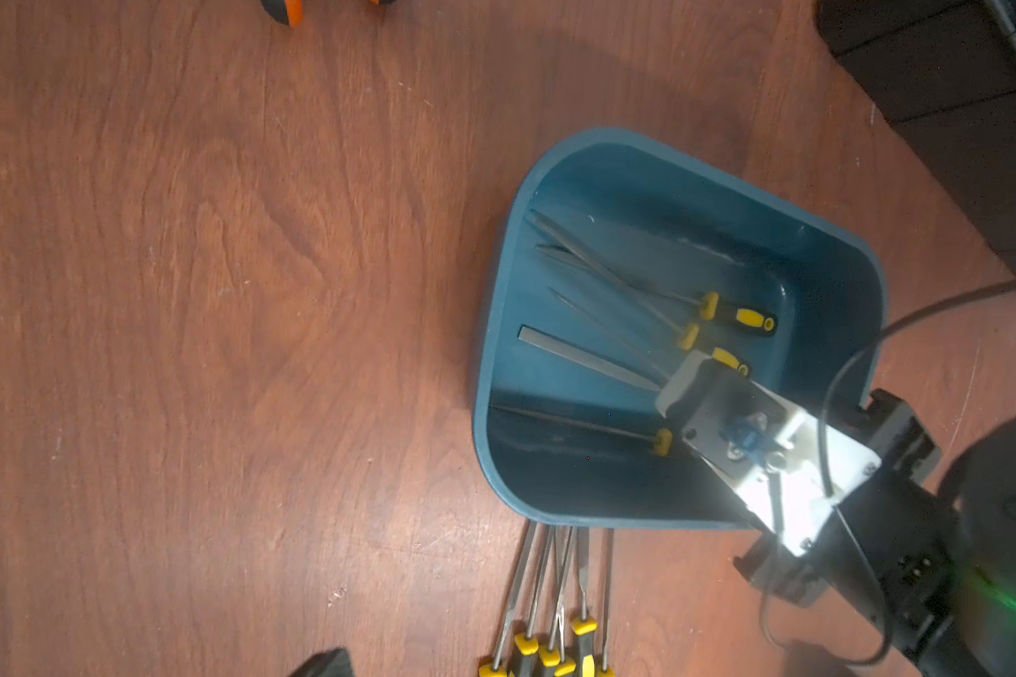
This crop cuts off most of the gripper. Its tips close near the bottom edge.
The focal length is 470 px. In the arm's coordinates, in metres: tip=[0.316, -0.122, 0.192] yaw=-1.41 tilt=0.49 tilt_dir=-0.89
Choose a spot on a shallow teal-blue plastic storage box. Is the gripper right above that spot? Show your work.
Shallow teal-blue plastic storage box: at (686, 229)
Spot straight below the gripper: (432, 419)
Gap right in the image ~ 0.156 m
Gap up in the image ~ 0.097 m
Image right, in the arm's axes = (cos(yaw), sin(yaw)) = (cos(-1.41), sin(-1.41)) = (0.160, -0.987)
Image up, in the arm's axes = (-sin(yaw), cos(yaw)) = (0.987, 0.160)
Move = gap right * image right + gap up * image up = 0.156 * (0.160, -0.987) + 0.097 * (0.987, 0.160) = (0.121, -0.138) m
Goal = tip + move = (0.316, -0.122) + (0.121, -0.138) = (0.437, -0.260) m
Distance to move = sqrt(0.121**2 + (-0.138)**2) = 0.184 m
Lined up (within 0.02 m)? 0.184 >= 0.02, so no
